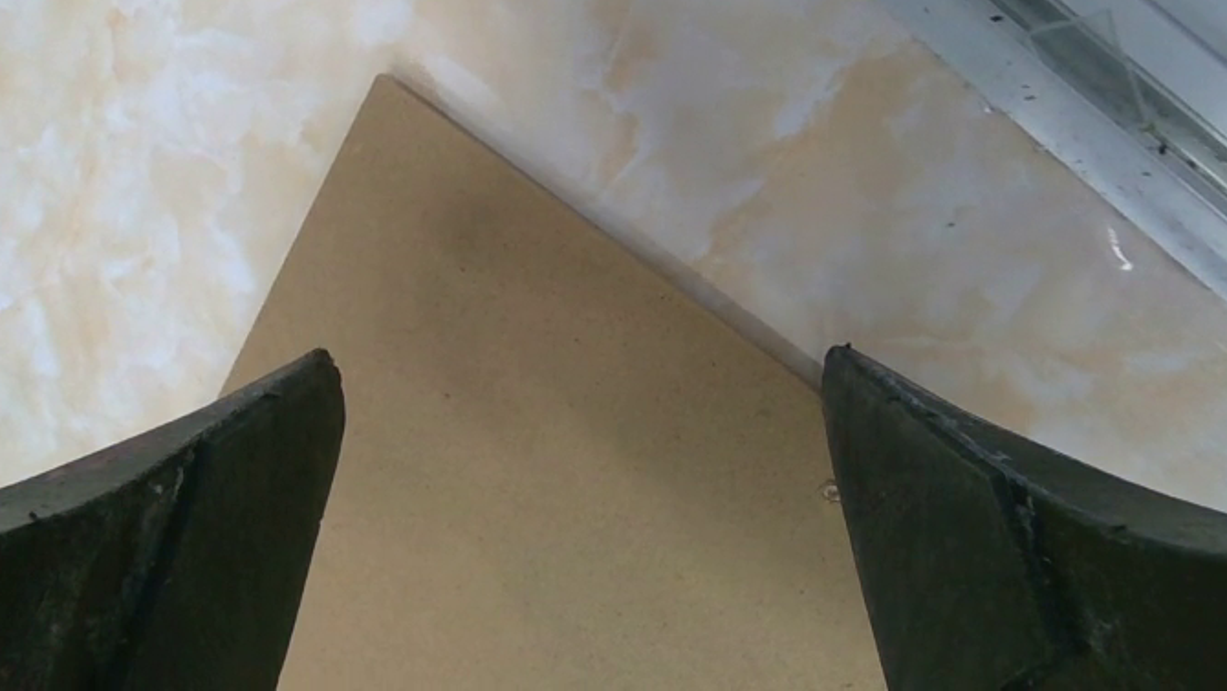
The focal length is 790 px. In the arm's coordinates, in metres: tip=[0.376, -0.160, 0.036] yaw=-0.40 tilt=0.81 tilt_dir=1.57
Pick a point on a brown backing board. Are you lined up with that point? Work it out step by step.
Brown backing board: pixel (583, 530)
Going straight down, the gripper lands at: (618, 343)
Offset right in the picture ≈ -0.009 m
Offset up in the picture ≈ -0.044 m
Picture right, in the arm's axes = (cos(yaw), sin(yaw)) = (cos(-0.40), sin(-0.40)) = (0.921, -0.389)
Picture up, in the arm's axes = (-sin(yaw), cos(yaw)) = (0.389, 0.921)
Move = offset right × picture right + offset up × picture up = -0.009 × (0.921, -0.389) + (-0.044) × (0.389, 0.921) = (-0.025, -0.037) m
Target = tip + move = (0.376, -0.160) + (-0.025, -0.037) = (0.351, -0.197) m
Length of the move = √((-0.025)² + (-0.037)²) = 0.045 m
Lined up (within 0.02 m)? 0.045 ≥ 0.02, so no
